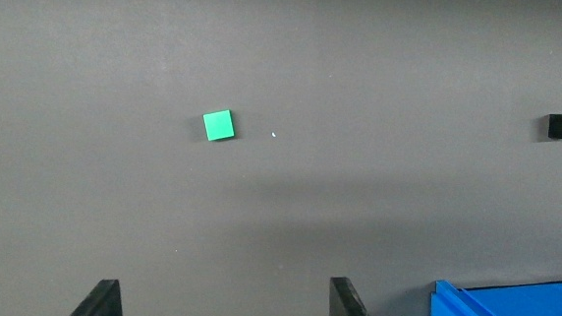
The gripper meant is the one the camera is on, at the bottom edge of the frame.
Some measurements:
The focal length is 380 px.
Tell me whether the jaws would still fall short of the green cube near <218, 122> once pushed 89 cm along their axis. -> No.
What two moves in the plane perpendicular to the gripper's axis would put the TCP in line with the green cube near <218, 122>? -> 3.5 cm to the left, 8.4 cm up.
